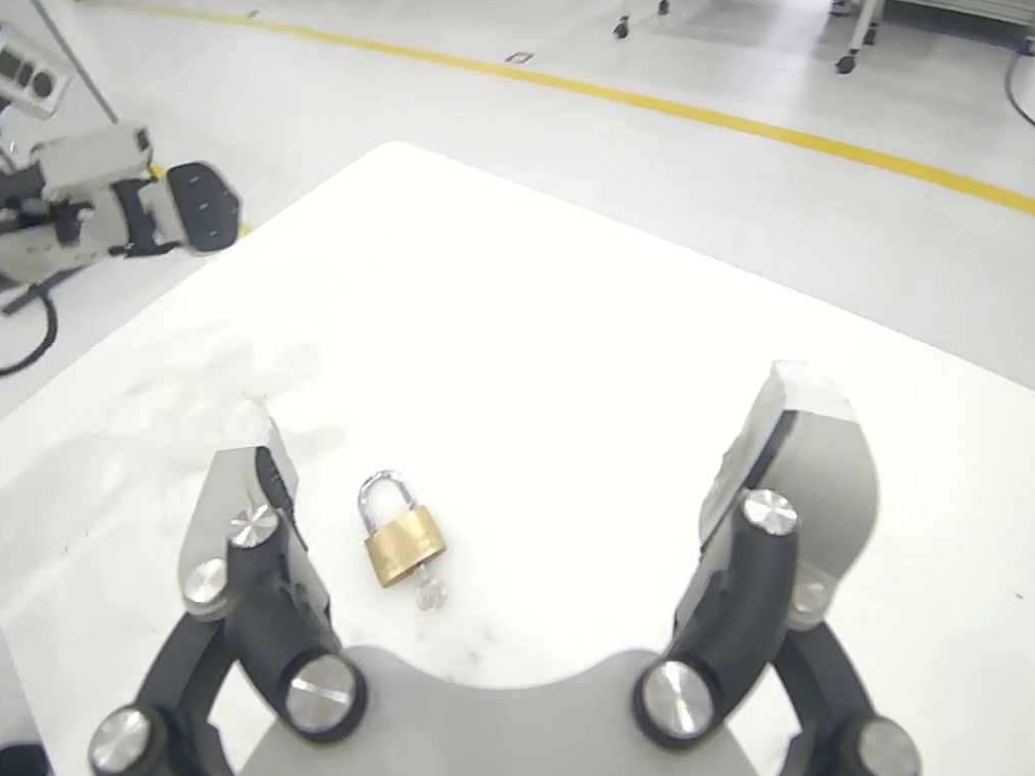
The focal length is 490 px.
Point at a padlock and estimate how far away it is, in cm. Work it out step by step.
Pixel: (410, 541)
Edge pixels: (368, 537), (424, 507)
Apparent size = √((424 − 368)² + (537 − 507)²) = 64 px
Real size ≈ 4.1 cm
Distance from the camera = focal length × real size ÷ apparent size = 490 × 4.1 ÷ 64 = 31.4 cm
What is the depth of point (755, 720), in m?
0.23
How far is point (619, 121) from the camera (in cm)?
187.3
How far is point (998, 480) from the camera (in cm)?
27.2
